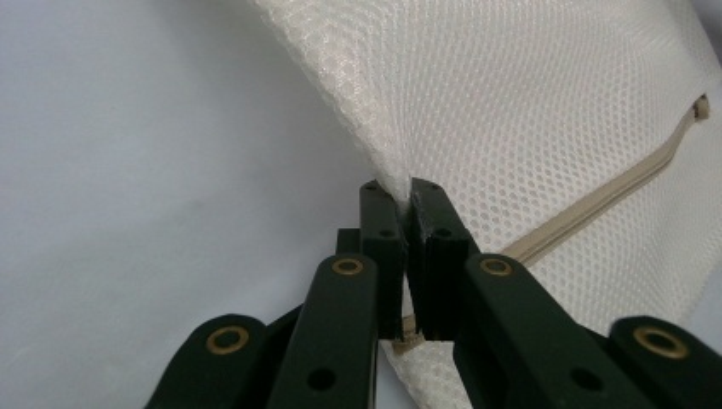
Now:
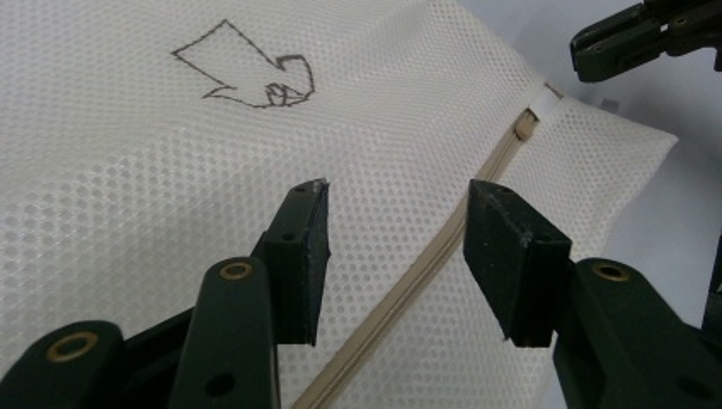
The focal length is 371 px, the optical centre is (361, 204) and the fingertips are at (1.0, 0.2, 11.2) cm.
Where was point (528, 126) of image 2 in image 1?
[706, 108]
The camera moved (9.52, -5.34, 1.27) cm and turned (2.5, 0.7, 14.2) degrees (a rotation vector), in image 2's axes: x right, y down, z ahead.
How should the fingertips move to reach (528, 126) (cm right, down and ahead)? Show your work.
Same point in image 1: (706, 108)
Lens distortion: small
Without the rotation = (706, 108) rotated by (-2.5, -0.7, -14.2) degrees = (662, 47)
Parallax in x = 662 − 528 = 134 px
Pixels from centre = 662 − 361 = 301 px
Depth = (focal length × move right − pixels from centre × move ahead) / parallax = (371 × 9.52 − 301 × 1.27) / 134 = (3531.92 − 382.27) / 134 = 3149.65 / 134 = 23.5 cm
Right of the camera = (x − centre x) × depth / focal length = (528 − 361) × 23.5 / 371 = 10.6 cm
Down from the camera = (y − centre y) × depth / focal length = (126 − 204) × 23.5 / 371 = -4.9 cm
Offset = (right, down, depth) − fingertips = (10.6, -4.9, 23.5) − (1.0, 0.2, 11.2) = (9.6, -5.1, 12.3) cm
Is that point where the fingertips would close? no
